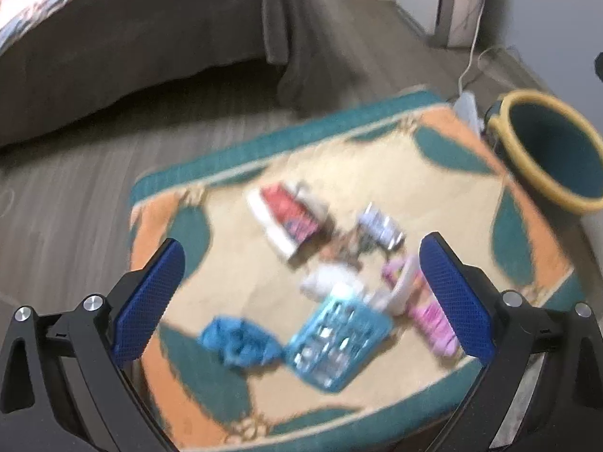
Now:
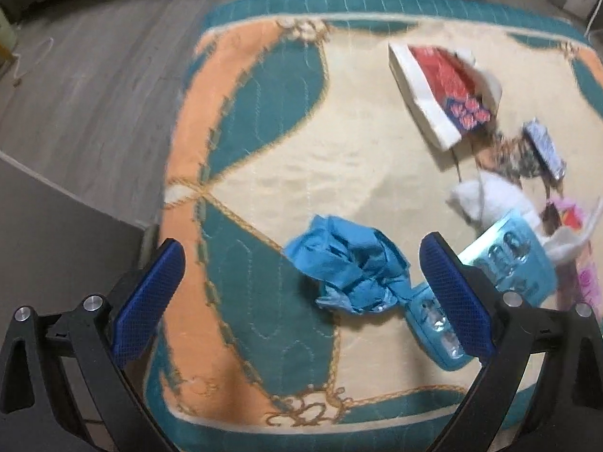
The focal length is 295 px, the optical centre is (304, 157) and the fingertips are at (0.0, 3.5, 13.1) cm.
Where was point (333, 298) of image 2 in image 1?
[228, 361]
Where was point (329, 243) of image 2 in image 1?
[216, 331]
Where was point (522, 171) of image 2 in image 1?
[360, 251]
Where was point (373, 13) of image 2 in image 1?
[236, 168]
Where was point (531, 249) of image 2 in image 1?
[356, 309]
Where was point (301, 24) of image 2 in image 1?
[189, 193]
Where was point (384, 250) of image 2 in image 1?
[248, 330]
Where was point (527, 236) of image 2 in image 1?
[350, 301]
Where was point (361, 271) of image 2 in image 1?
[239, 343]
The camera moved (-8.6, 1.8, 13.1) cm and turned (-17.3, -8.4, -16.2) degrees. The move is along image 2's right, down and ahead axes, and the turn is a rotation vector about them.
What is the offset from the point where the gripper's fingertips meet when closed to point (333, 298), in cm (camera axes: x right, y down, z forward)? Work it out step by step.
Same point in image 1: (228, 361)
Lens distortion: too large to triangulate
Depth by eye ~ 13.9 cm
Right of the camera ~ 1.5 cm
Down from the camera ~ 7.3 cm
Offset = (right, down, depth) - fingertips = (1.5, 7.3, 13.9) - (0.0, 3.5, 13.1) = (1.5, 3.8, 0.8) cm
Between the fingers? no
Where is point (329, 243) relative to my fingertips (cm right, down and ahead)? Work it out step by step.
Same point in image 1: (216, 331)
Lens distortion: too large to triangulate
Depth by eye ~ 14.2 cm
Right of the camera ~ 1.2 cm
Down from the camera ~ 4.3 cm
Offset = (right, down, depth) - fingertips = (1.2, 4.3, 14.2) - (0.0, 3.5, 13.1) = (1.2, 0.8, 1.1) cm
Between the fingers? maybe
